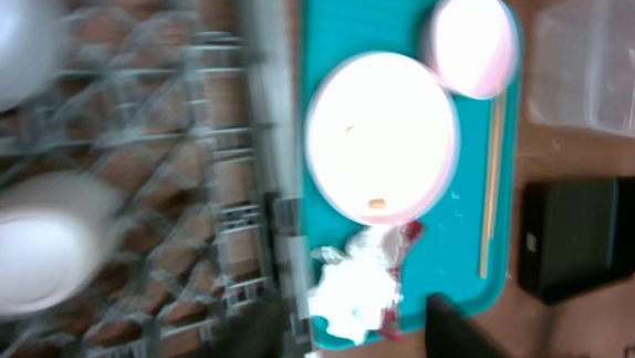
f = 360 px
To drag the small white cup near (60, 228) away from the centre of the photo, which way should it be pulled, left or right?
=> left
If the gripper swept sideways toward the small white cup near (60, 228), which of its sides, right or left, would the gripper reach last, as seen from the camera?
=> left
